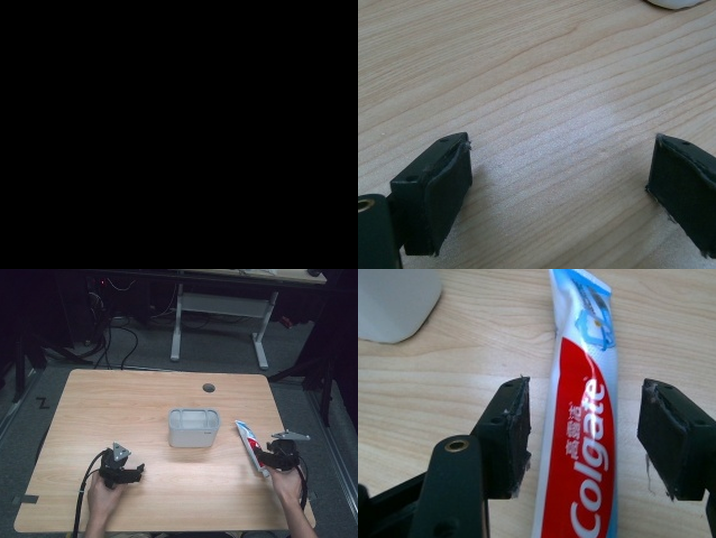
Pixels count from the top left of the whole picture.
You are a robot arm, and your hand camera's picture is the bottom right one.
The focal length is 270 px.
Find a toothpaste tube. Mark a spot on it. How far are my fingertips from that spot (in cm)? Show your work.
Where the fingertips would meet: pixel (584, 405), depth ~ 11.2 cm
Toothpaste tube: pixel (582, 428), depth ~ 12.2 cm
Forward = object depth - fingertip depth = 12.2 - 11.2 = 1.0 cm
Right of the fingertips ~ 0.0 cm
Down from the fingertips ~ 1.1 cm
Straight-line distance = sqrt(forward**2 + right**2 + down**2) = sqrt(1.0**2 + 0.0**2 + 1.1**2) = 1.5 cm
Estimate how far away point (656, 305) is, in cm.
20.6
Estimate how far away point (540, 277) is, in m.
0.220
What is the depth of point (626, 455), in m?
0.156
